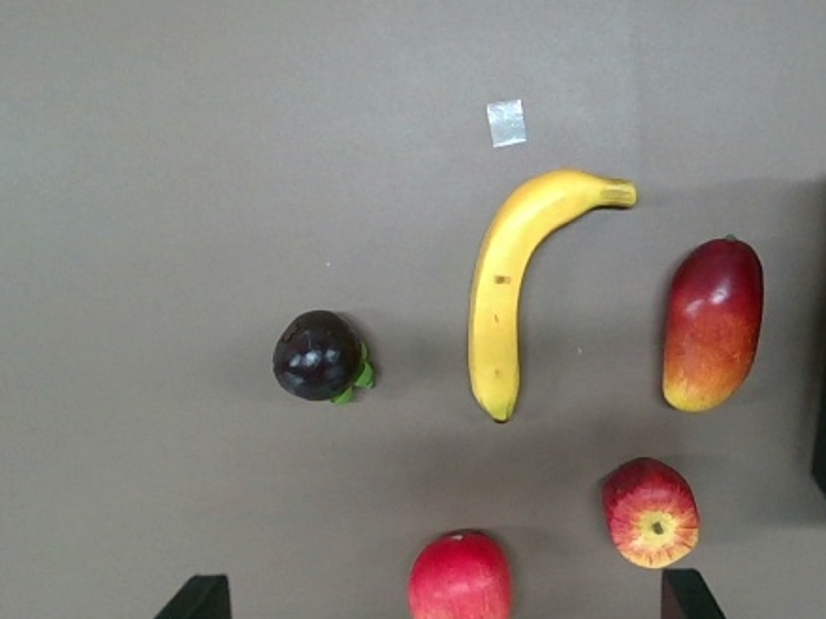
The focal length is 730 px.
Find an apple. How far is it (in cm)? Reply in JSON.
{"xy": [650, 510], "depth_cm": 49.5}
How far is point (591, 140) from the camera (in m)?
0.51
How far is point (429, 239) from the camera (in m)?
0.53
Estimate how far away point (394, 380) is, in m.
0.55
